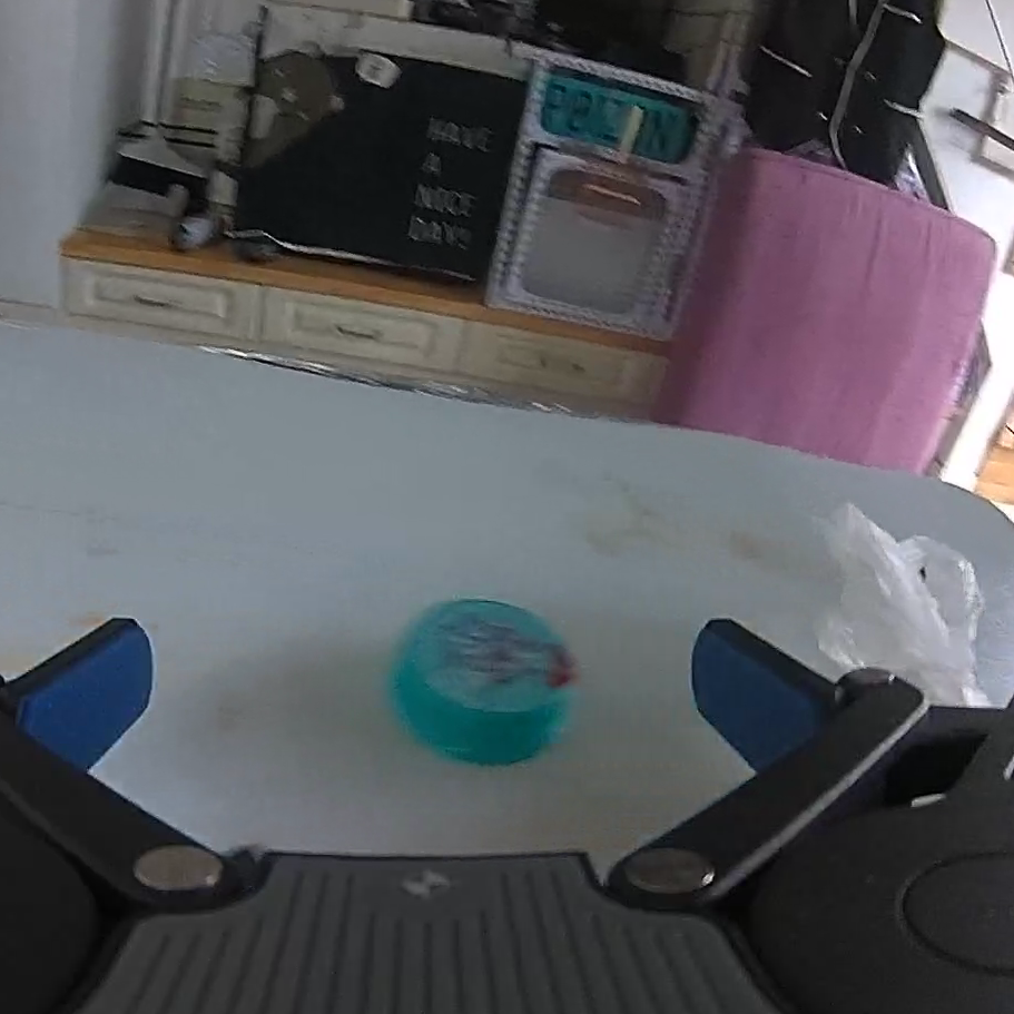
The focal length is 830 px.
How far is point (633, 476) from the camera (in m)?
0.341
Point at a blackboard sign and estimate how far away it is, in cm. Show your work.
Location: (382, 167)
Opposite edges: (288, 142), (508, 183)
Span in pixels = √((508 − 288)² + (183 − 142)²) = 224 px
Physical span ≈ 51.0 cm
Depth = focal length × physical span / span in pixels = 830 × 51.0 / 224 = 189.0 cm
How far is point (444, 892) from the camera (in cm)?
6.0
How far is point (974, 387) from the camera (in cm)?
195.6
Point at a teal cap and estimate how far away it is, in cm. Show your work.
Location: (482, 680)
Opposite edges: (392, 665), (568, 699)
Span in pixels = √((568 − 392)² + (699 − 665)²) = 179 px
Physical span ≈ 4.7 cm
Depth = focal length × physical span / span in pixels = 830 × 4.7 / 179 = 21.8 cm
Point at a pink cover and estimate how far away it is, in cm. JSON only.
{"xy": [827, 312], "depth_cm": 164.3}
